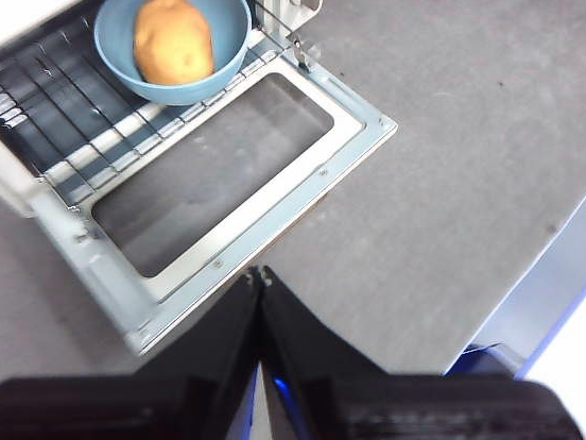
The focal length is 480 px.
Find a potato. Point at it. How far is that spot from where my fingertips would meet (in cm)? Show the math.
Where the fingertips would meet: at (261, 301), depth ≈ 12.3 cm
Potato: at (171, 37), depth ≈ 39.4 cm
Forward = object depth − fingertip depth = 39.4 − 12.3 = 27.1 cm
Right of the fingertips ≈ -7.2 cm
Down from the fingertips ≈ -15.0 cm
Straight-line distance = √(forward² + right² + down²) = √(27.1² + (-7.2)² + (-15.0)²) = 31.8 cm
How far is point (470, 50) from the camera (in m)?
0.530
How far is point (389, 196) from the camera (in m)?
0.455
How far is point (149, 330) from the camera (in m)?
0.361
